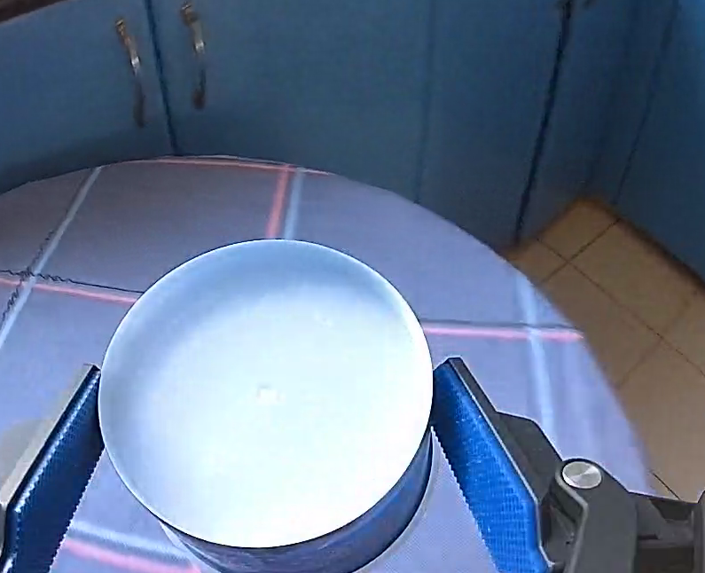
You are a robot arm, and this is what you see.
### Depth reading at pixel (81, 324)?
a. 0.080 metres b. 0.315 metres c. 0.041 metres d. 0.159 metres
b

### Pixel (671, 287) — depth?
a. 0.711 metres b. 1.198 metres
b

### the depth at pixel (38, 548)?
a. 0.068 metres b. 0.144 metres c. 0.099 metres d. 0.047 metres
a

